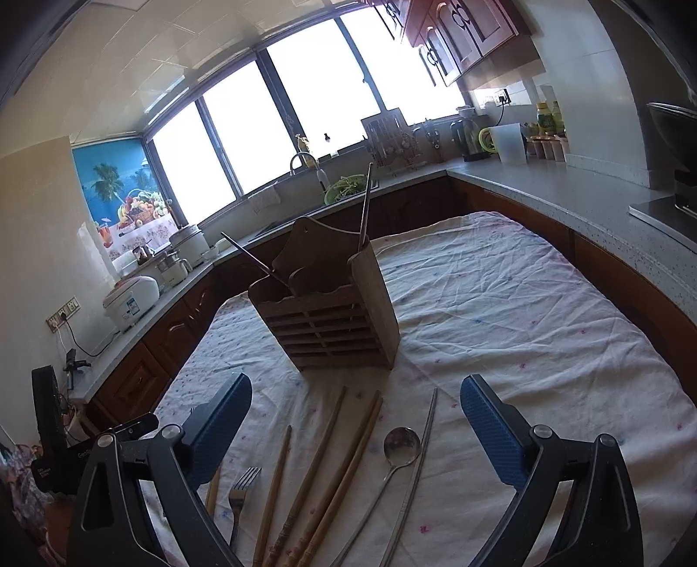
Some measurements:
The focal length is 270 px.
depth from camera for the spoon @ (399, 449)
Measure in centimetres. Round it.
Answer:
21 cm.
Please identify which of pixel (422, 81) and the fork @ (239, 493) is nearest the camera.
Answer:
The fork @ (239, 493).
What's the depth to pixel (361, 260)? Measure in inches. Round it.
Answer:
11 in.
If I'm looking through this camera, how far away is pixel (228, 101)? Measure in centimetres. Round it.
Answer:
159 cm.
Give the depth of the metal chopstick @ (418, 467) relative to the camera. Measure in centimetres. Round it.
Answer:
19 cm.
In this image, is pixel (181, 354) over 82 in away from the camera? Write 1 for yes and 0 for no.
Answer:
0
